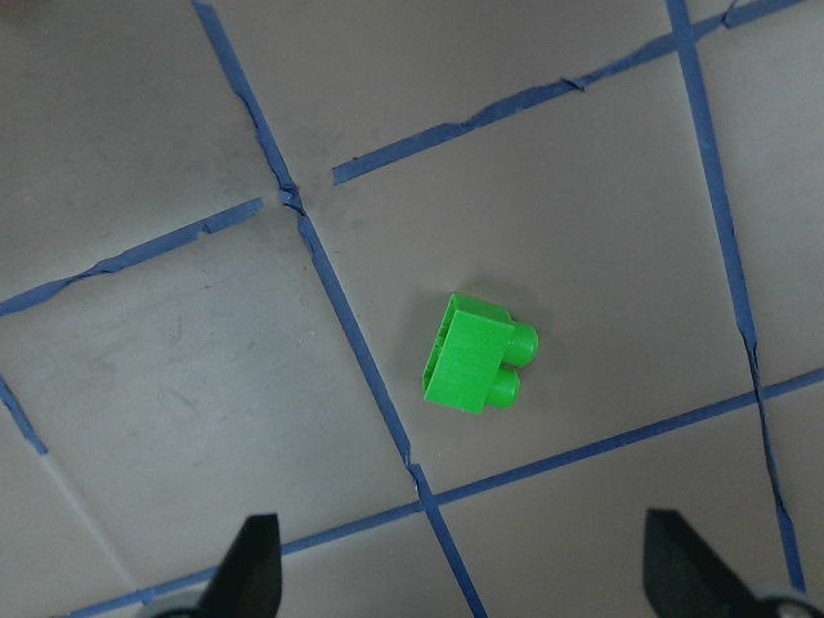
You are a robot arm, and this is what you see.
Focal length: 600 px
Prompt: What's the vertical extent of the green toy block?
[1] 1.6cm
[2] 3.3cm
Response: 2

